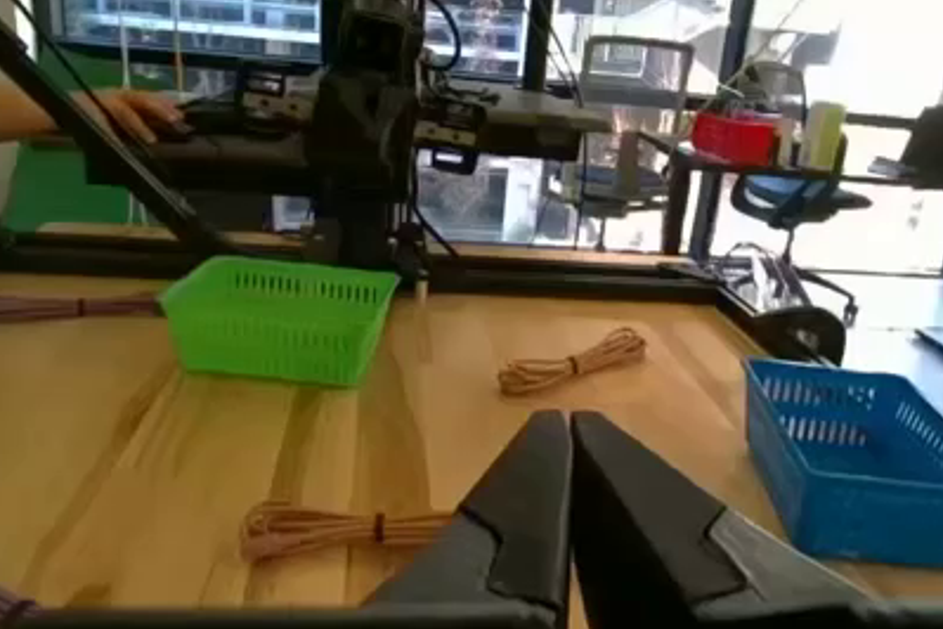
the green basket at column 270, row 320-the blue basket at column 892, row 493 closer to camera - the blue basket
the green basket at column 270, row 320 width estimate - 148 mm
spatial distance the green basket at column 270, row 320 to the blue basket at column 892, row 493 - 392 mm
